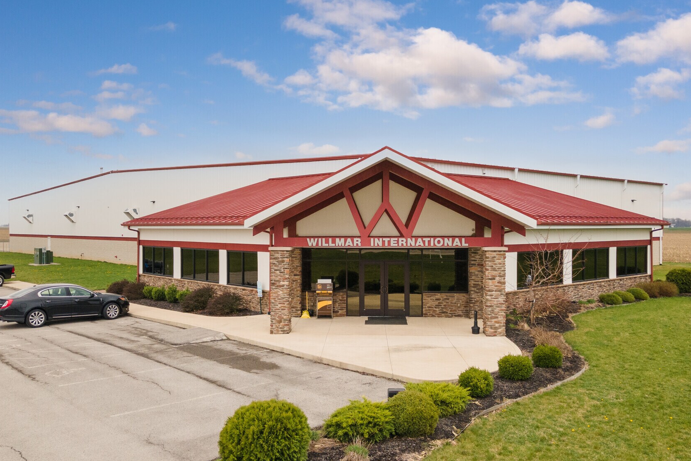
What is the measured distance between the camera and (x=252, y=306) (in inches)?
797

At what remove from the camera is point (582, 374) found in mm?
11630

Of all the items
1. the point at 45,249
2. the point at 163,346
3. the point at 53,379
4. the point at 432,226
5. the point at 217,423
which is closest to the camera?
the point at 217,423

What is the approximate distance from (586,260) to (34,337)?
74.7ft

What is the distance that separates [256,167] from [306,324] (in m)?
20.3

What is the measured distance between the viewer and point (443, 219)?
18137mm

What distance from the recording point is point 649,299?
23.3 meters

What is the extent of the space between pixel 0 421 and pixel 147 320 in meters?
10.6

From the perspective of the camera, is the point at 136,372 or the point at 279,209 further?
the point at 279,209

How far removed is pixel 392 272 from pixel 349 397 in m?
9.20

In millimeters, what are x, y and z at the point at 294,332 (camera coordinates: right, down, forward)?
(-1756, 3498, 16469)

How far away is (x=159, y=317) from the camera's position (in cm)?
1907

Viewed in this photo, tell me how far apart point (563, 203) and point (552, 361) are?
1635cm

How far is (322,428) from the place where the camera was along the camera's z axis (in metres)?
8.53

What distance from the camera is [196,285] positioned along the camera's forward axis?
22.7 meters

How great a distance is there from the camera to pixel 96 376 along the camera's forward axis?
38.2 feet

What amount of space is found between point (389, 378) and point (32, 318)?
46.5 ft

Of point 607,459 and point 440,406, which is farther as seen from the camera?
point 440,406

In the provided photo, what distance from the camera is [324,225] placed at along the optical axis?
1855cm

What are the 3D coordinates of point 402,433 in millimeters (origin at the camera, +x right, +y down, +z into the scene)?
(978, 3509, 8284)

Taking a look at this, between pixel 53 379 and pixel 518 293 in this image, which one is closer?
pixel 53 379

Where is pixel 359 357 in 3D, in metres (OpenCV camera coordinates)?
(0.37, 3.47, 13.08)

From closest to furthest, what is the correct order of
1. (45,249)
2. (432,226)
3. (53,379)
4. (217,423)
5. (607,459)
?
1. (607,459)
2. (217,423)
3. (53,379)
4. (432,226)
5. (45,249)
